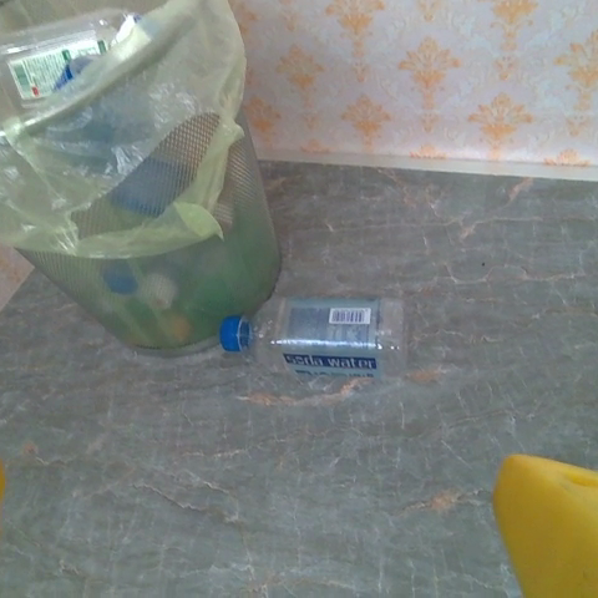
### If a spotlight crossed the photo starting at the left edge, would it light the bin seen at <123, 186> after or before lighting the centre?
before

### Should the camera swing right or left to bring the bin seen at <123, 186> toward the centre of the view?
left

